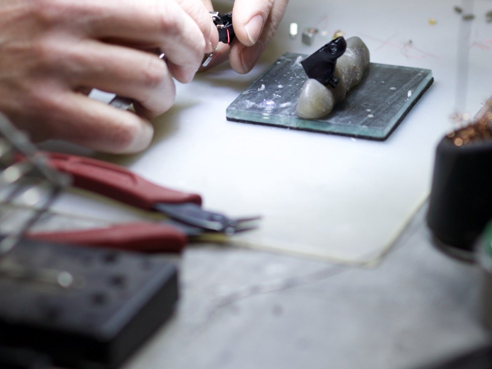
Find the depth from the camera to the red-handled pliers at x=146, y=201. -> The red-handled pliers at x=146, y=201 sit about 0.748 meters away.
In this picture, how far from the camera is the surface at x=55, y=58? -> The camera is 0.790 meters from the surface at x=55, y=58.
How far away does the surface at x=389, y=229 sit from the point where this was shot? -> 0.739 meters.
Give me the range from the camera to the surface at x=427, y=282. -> 0.702 meters.
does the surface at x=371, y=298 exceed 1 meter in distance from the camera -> No.
